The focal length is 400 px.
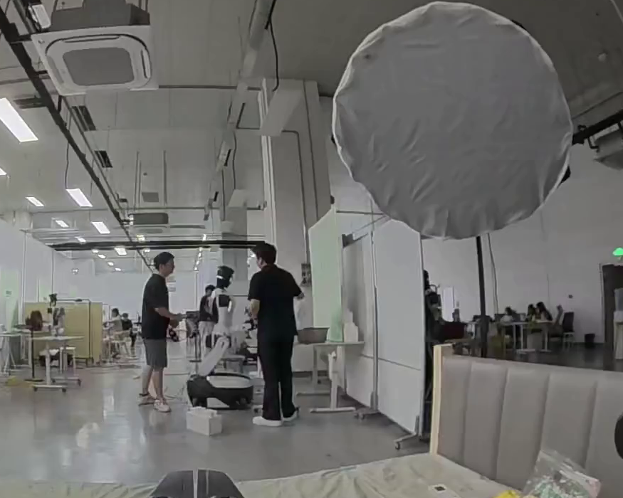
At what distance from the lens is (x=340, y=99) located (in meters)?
1.382

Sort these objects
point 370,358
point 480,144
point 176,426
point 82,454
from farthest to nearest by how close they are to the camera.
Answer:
point 370,358, point 176,426, point 82,454, point 480,144

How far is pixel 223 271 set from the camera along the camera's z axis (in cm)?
450.6

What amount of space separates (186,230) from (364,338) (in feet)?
17.552

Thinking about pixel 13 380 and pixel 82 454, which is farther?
pixel 13 380

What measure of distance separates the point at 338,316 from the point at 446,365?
2883 mm

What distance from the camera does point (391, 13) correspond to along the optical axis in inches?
211.45

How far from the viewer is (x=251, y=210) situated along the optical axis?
811.9cm

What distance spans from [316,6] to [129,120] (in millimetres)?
4467

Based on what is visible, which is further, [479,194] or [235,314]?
[235,314]

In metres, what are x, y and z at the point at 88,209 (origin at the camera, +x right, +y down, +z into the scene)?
(-4.447, -0.907, 7.357)

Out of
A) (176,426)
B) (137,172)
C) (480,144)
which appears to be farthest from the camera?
(137,172)

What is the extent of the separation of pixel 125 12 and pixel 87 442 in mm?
3639

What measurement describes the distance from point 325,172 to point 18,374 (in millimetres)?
6109

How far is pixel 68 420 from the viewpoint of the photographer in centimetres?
315.1

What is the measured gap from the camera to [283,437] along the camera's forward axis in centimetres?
308.6

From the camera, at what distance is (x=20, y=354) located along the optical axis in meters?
5.453

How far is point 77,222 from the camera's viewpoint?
726.7cm

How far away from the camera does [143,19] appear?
2963mm

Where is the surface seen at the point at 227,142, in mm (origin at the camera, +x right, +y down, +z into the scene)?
(-1575, -2128, 7782)

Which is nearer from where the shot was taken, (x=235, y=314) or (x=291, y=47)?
(x=235, y=314)

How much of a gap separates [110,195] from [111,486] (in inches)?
308.05

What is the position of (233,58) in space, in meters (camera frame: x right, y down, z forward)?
(-1.119, -3.177, 6.237)
